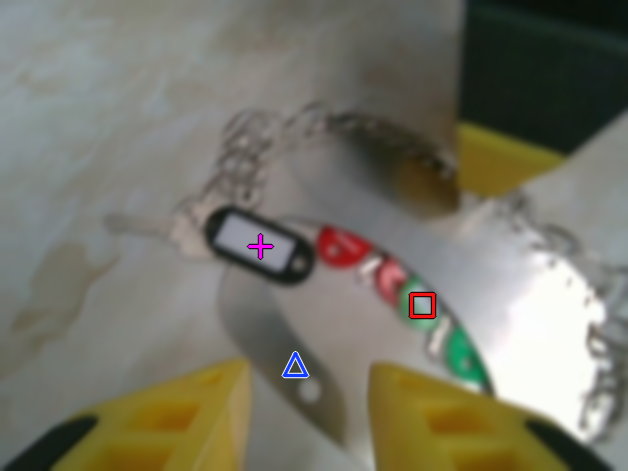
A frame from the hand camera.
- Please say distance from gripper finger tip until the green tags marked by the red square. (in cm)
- The gap is 8.2 centimeters.
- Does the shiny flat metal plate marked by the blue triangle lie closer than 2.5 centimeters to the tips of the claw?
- nope
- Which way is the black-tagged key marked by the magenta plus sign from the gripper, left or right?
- That's left.
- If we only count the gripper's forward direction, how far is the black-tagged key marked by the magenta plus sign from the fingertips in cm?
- 7.6 centimeters forward.
